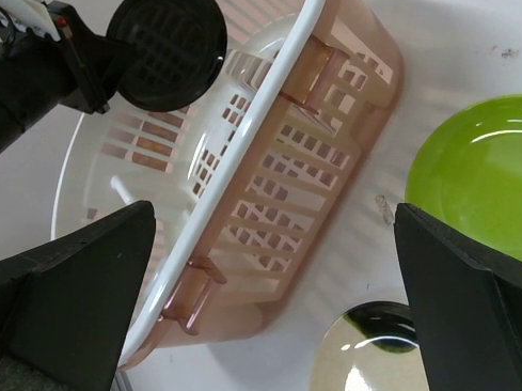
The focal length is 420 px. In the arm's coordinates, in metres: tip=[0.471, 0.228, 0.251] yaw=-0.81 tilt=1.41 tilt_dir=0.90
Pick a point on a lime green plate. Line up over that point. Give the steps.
Lime green plate: at (520, 171)
Going straight down, the gripper lands at: (487, 294)
Gap right in the picture ≈ 0.043 m
Gap up in the picture ≈ 0.082 m
Picture right, in the arm's axes = (cos(yaw), sin(yaw)) = (cos(-0.81), sin(-0.81)) = (0.689, -0.724)
Picture up, in the arm's axes = (-sin(yaw), cos(yaw)) = (0.724, 0.689)
Move = gap right × picture right + gap up × picture up = 0.043 × (0.689, -0.724) + 0.082 × (0.724, 0.689) = (0.089, 0.025) m
Goal = tip + move = (0.471, 0.228) + (0.089, 0.025) = (0.560, 0.253) m
Distance to move = √(0.089² + 0.025²) = 0.092 m
Lined up before moving (within 0.02 m)? 0.092 ≥ 0.02, so no
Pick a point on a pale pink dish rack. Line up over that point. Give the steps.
Pale pink dish rack: at (244, 171)
Going straight down, the gripper lands at: (487, 294)
Gap right in the picture ≈ -0.102 m
Gap up in the picture ≈ 0.077 m
Picture right, in the arm's axes = (cos(yaw), sin(yaw)) = (cos(-0.81), sin(-0.81)) = (0.689, -0.724)
Picture up, in the arm's axes = (-sin(yaw), cos(yaw)) = (0.724, 0.689)
Move = gap right × picture right + gap up × picture up = -0.102 × (0.689, -0.724) + 0.077 × (0.724, 0.689) = (-0.015, 0.127) m
Goal = tip + move = (0.471, 0.228) + (-0.015, 0.127) = (0.456, 0.355) m
Distance to move = √((-0.015)² + 0.127²) = 0.128 m
Lined up before moving (within 0.02 m)? 0.128 ≥ 0.02, so no
